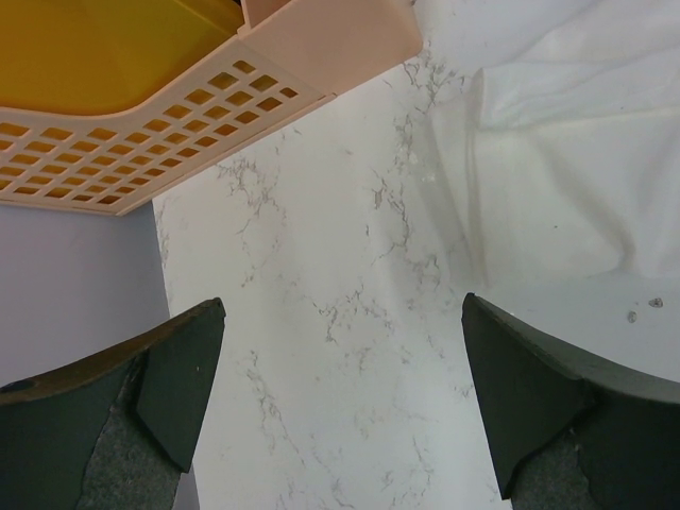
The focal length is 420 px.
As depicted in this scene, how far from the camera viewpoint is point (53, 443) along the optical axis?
0.207ft

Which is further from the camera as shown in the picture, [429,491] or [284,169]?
[284,169]

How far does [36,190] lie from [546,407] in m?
0.371

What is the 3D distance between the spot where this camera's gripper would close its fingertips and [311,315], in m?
0.145

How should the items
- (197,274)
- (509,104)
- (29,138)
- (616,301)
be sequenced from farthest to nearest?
1. (197,274)
2. (29,138)
3. (509,104)
4. (616,301)

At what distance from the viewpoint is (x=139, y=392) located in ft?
0.291

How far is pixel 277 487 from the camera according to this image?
0.995 feet

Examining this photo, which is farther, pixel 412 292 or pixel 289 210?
pixel 289 210

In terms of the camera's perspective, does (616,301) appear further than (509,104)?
No

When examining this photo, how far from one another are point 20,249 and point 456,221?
0.333 meters

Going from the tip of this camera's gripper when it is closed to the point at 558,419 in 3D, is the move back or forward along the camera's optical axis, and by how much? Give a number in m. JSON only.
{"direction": "back", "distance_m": 0.067}

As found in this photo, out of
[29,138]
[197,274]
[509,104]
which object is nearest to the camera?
[509,104]

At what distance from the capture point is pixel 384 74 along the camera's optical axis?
266 millimetres

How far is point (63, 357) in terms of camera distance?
331 millimetres

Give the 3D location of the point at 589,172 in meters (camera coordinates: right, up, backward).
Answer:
(0.123, 0.042, -0.209)

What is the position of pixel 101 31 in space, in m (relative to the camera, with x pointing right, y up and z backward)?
(-0.114, 0.105, -0.192)

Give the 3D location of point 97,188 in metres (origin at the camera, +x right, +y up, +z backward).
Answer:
(-0.204, 0.056, -0.339)

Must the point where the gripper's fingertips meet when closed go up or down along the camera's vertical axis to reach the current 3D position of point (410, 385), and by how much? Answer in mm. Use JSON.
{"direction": "down", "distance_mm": 60}

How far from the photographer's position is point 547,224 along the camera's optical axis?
0.218m

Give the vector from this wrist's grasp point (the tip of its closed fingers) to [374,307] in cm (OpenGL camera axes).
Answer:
(2.0, -1.4, -11.8)

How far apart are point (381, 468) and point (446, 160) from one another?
19.5cm

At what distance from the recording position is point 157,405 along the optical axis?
97mm

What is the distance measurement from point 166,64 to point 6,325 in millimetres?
234

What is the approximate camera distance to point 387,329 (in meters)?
0.262

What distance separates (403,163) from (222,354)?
8.06 inches

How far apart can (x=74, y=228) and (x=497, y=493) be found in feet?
1.264

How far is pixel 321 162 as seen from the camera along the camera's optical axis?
288 mm
